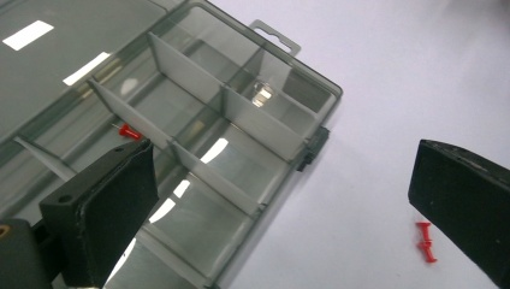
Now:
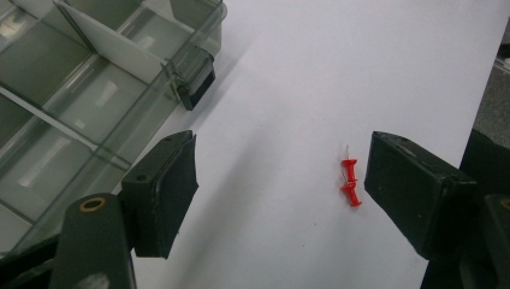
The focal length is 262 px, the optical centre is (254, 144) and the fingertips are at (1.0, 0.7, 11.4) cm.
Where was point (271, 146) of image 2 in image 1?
[359, 204]
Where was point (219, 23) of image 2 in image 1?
[335, 107]
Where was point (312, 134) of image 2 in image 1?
[391, 196]
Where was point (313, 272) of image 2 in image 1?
out of view
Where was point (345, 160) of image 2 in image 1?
[420, 222]
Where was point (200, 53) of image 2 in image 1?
[322, 131]
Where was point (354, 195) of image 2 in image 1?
[430, 253]
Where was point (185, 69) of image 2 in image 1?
[313, 144]
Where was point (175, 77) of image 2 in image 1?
[307, 151]
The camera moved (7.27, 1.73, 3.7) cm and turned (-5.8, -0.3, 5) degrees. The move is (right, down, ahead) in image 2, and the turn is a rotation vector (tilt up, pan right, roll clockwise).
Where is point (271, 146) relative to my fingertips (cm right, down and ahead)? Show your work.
Same point in image 1: (359, 204)
Lens distortion: small
Without the rotation = (359, 204) rotated by (5.8, 0.3, -5) degrees = (363, 168)
Parallax in x = 363 − 271 = 92 px
Pixels from centre = 363 − 254 = 109 px
Depth = (focal length × move right − pixels from centre × move ahead) / parallax = (262 × 7.27 − 109 × 3.7) / 92 = (1904.74 − 403.3) / 92 = 1501.44 / 92 = 16.3 cm
Right of the camera = (x − centre x) × depth / focal length = (271 − 254) × 16.3 / 262 = 1.1 cm
Down from the camera = (y − centre y) × depth / focal length = (146 − 144) × 16.3 / 262 = 0.1 cm
From the fingertips = (right, down, depth) − fingertips = (1.1, 0.1, 16.3) − (1.0, 0.7, 11.4) = (0.1, -0.6, 4.9) cm
Between the fingers? no
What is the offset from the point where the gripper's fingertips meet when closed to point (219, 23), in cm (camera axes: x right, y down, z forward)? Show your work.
Same point in image 1: (335, 107)
Lens distortion: small
Without the rotation = (335, 107) rotated by (5.8, 0.3, -5) degrees = (333, 72)
Parallax in x = 333 − 219 = 114 px
Pixels from centre = 333 − 254 = 79 px
Depth = (focal length × move right − pixels from centre × move ahead) / parallax = (262 × 7.27 − 79 × 3.7) / 114 = (1904.74 − 292.3) / 114 = 1612.44 / 114 = 14.1 cm
Right of the camera = (x − centre x) × depth / focal length = (219 − 254) × 14.1 / 262 = -1.9 cm
Down from the camera = (y − centre y) × depth / focal length = (23 − 144) × 14.1 / 262 = -6.5 cm
From the fingertips = (right, down, depth) − fingertips = (-1.9, -6.5, 14.1) − (1.0, 0.7, 11.4) = (-2.9, -7.2, 2.7) cm
Between the fingers? no
